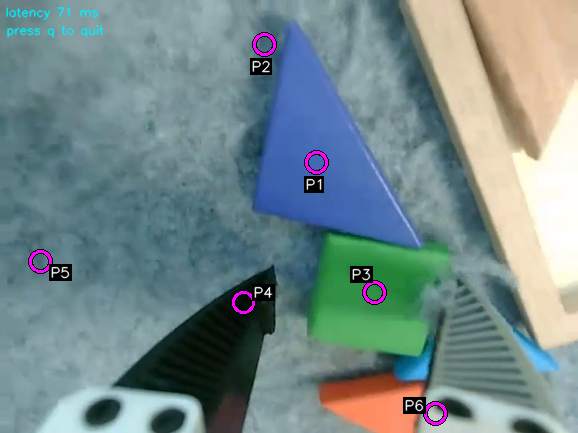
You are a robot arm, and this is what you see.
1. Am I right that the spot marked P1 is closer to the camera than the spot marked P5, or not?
yep
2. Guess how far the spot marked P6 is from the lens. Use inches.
The range from the camera to the spot marked P6 is 2.8 in.
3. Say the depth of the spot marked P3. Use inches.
The spot marked P3 is at a depth of 4.6 in.
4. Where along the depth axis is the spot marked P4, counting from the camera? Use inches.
The range from the camera to the spot marked P4 is 4.4 in.
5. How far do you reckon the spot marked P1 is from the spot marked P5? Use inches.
Taking depth into account, the spot marked P1 and the spot marked P5 are 3.7 in apart.
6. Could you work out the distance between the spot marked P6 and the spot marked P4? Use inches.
Between the spot marked P6 and the spot marked P4, the distance is 2.2 in.
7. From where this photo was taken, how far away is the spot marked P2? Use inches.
The range from the camera to the spot marked P2 is 4.0 in.
